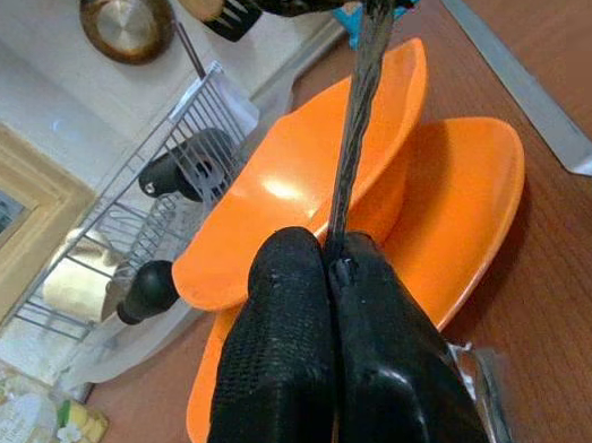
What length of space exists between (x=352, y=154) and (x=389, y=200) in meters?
0.141

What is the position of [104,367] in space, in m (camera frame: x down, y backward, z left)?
(0.149, -0.458, 0.195)

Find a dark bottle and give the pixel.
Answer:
(169, 174)

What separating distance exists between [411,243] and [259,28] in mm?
598

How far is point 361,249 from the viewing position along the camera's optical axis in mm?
86

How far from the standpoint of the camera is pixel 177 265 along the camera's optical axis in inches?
12.26

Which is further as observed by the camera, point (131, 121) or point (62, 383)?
point (131, 121)

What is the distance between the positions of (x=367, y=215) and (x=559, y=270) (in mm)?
79

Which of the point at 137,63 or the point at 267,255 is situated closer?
the point at 267,255

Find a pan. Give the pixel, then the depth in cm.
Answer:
[123, 16], 69.2 cm

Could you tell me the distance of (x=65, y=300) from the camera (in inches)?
19.62

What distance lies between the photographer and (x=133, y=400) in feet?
1.343

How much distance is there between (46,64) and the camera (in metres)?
0.780

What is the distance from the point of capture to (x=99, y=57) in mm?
770

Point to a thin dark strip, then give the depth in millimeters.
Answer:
[355, 124], 84 millimeters

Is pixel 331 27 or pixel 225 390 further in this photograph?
pixel 331 27

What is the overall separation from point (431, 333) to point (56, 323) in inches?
22.86

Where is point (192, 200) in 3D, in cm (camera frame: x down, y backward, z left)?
(-2.4, -52.3, 11.9)

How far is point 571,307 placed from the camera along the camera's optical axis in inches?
6.47

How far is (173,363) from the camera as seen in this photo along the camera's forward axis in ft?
1.299
